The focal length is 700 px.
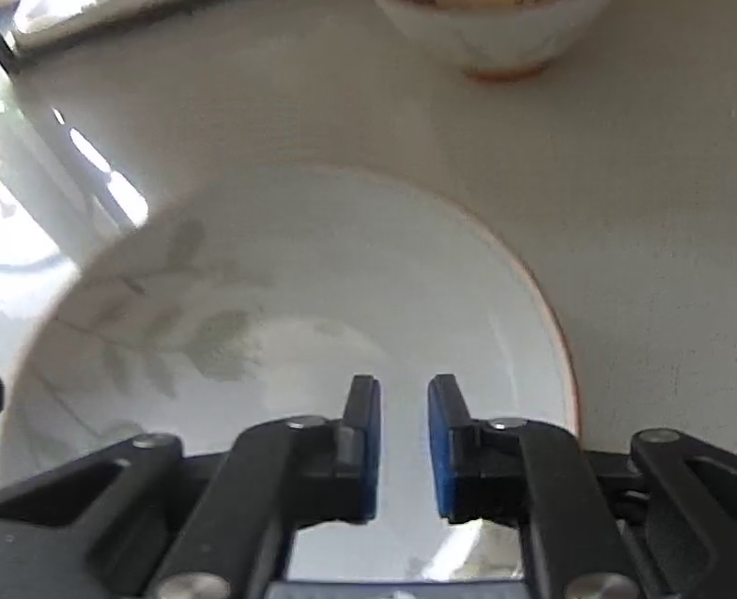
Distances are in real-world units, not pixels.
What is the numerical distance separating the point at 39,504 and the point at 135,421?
0.14 metres

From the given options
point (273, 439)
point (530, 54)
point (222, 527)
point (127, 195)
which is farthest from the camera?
point (127, 195)

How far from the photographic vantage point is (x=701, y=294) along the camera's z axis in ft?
0.77

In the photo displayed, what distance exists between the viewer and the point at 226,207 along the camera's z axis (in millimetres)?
211

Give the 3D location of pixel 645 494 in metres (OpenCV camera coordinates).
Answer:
(0.036, 0.026, 0.084)

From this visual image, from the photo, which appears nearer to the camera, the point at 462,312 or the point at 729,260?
the point at 462,312

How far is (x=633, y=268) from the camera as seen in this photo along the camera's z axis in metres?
0.25

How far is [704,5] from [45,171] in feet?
1.21

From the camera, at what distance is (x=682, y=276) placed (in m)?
0.24

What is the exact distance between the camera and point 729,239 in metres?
0.24

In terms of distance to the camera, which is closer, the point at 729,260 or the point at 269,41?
the point at 729,260

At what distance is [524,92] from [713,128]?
89 millimetres

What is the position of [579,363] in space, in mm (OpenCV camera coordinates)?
(74, 23, 236)

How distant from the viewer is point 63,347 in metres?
0.21

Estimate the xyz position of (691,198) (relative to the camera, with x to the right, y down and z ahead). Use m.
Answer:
(0.130, -0.039, 0.257)

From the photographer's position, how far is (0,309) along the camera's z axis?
1.036 feet

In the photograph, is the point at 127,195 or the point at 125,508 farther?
the point at 127,195

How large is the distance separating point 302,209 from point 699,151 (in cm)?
17.3

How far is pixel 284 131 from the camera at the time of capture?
327 millimetres

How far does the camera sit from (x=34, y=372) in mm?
203

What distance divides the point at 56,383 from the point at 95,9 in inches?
12.00

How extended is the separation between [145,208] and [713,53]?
286 mm

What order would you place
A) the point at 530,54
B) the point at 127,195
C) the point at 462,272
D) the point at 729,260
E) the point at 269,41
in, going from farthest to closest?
the point at 269,41
the point at 127,195
the point at 530,54
the point at 729,260
the point at 462,272
